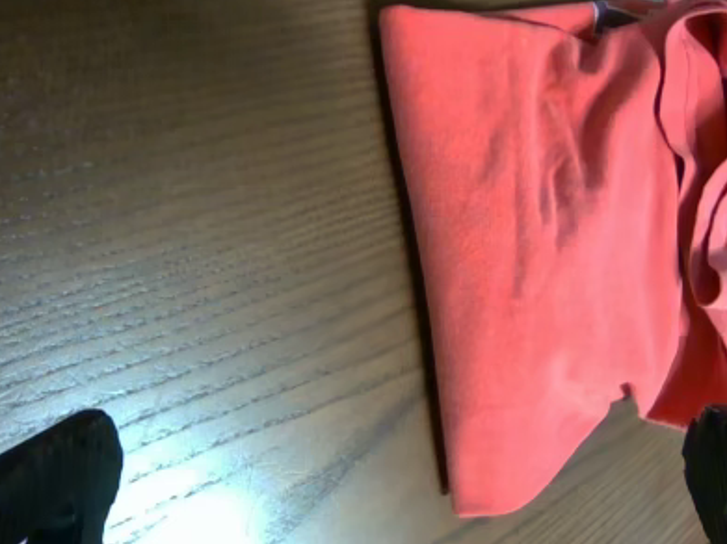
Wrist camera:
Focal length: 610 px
Depth reading at the coral-red garment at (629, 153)? Report lengths in millimetres.
Looks like 230 millimetres.

How far left or right should I steer the arm to line up with the coral-red garment? Report lengths in millimetres.
Looks like 86 millimetres to the right.

